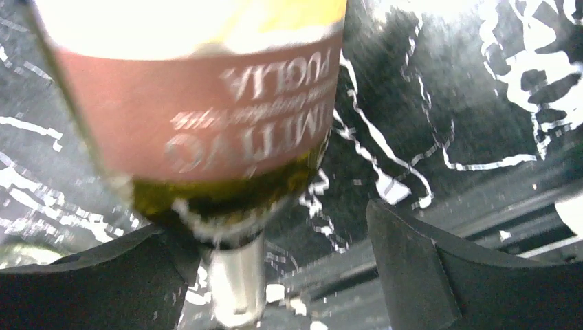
<question>If the bottle at (174, 133) were dragged vertically to the bottom of the photo, would the bottom-right quarter contain it?</question>
<answer>no</answer>
<question>To lose sight of the bottle at (174, 133) as quickly as possible by panning, which way should the camera go, left or right?</question>
<answer>right</answer>
